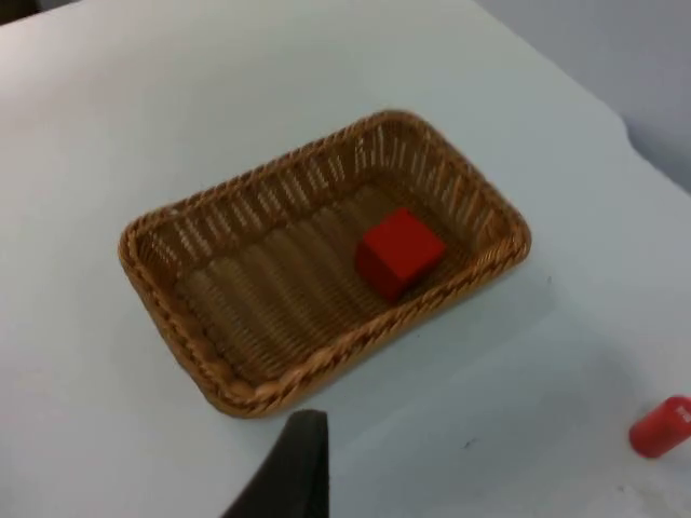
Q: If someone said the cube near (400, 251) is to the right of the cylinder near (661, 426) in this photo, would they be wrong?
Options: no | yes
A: yes
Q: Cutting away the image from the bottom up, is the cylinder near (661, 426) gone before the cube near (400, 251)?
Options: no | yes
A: yes
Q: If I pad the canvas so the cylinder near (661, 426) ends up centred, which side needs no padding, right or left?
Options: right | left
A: left
